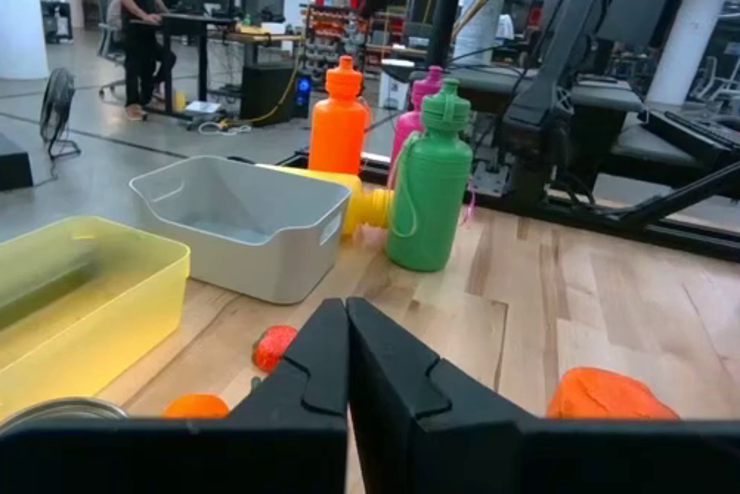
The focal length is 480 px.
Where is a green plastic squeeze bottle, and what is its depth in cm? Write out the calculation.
Pixel: (434, 163)
Edge pixels: (408, 268), (455, 80)
Span in pixels = sqrt((455 - 408)^2 + (268 - 80)^2) = 194 px
Real span ≈ 19.5 cm
Depth = focal length * real span / span in pixels = 480 * 19.5 / 194 = 48.2 cm
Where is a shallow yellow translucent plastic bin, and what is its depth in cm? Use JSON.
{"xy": [11, 330], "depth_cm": 36.2}
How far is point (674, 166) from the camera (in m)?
0.88
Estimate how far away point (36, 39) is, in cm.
483.8
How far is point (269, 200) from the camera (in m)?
0.54
